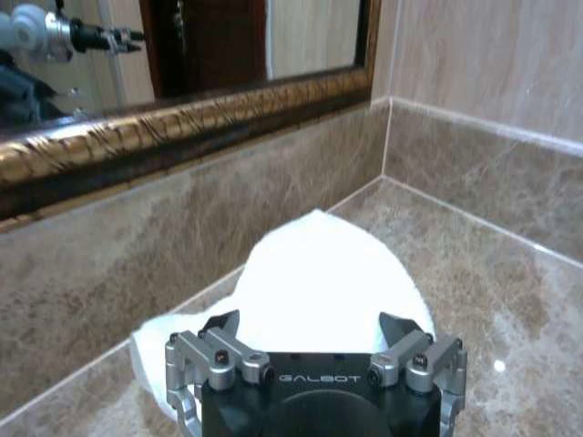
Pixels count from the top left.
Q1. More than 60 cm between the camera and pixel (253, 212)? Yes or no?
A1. No

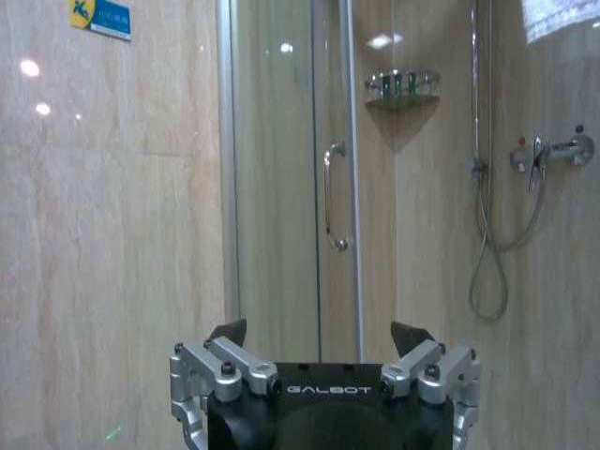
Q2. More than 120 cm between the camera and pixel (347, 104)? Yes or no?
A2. No

